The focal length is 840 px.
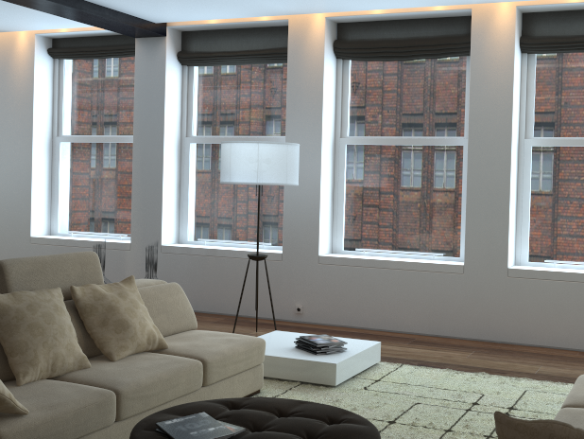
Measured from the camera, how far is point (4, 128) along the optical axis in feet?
32.4

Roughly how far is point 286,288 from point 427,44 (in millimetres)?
2738

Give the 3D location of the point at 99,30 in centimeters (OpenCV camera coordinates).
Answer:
(-212, -208, 928)

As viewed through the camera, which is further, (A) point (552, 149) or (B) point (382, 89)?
(B) point (382, 89)

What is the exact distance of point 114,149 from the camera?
9633 mm

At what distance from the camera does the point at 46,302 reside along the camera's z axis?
435cm

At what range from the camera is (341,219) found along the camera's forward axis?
8454mm

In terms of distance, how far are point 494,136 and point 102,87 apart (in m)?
4.68

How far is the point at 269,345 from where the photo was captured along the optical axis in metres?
6.18

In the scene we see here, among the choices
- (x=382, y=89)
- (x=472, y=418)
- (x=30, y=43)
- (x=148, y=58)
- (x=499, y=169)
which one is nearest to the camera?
(x=472, y=418)

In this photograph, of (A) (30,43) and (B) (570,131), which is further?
(A) (30,43)

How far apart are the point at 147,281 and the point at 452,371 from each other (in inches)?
91.5

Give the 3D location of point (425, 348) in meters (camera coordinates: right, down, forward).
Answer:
(1.14, 1.10, 7.15)

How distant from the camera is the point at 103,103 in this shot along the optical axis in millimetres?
9732

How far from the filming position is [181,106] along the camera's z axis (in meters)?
9.22

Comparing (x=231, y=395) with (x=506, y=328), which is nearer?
(x=231, y=395)

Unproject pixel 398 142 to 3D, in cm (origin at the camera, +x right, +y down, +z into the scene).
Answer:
(104, -76, 817)

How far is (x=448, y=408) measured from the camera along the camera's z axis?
17.0ft

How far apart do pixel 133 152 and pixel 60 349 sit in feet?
16.7

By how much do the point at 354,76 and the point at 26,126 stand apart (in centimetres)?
394

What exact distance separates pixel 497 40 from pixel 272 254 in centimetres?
300

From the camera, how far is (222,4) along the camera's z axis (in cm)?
765

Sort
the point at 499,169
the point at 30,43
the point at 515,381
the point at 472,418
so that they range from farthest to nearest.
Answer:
the point at 30,43 > the point at 499,169 > the point at 515,381 > the point at 472,418
